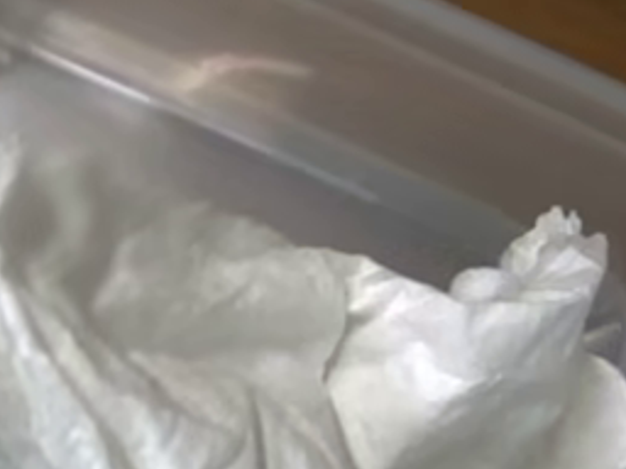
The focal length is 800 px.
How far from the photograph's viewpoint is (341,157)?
0.987ft

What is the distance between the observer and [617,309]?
0.289 meters

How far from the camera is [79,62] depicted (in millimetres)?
305

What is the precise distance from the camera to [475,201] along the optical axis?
0.287m

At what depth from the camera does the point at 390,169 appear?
29.7cm

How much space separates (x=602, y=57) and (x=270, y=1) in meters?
0.174

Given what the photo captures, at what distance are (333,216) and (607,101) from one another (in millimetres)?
112

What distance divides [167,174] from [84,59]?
2.20 inches

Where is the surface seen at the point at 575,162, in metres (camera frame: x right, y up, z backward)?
(0.075, 0.020, -0.235)

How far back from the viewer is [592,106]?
0.709 feet

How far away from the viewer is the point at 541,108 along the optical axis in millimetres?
222

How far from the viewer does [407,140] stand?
0.890 feet

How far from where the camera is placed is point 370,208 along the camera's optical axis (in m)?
0.302

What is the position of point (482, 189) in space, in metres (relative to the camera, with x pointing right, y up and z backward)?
(0.057, 0.015, -0.276)

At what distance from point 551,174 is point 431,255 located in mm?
63

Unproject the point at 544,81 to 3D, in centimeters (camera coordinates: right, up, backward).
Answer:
(6.1, 4.0, -21.6)
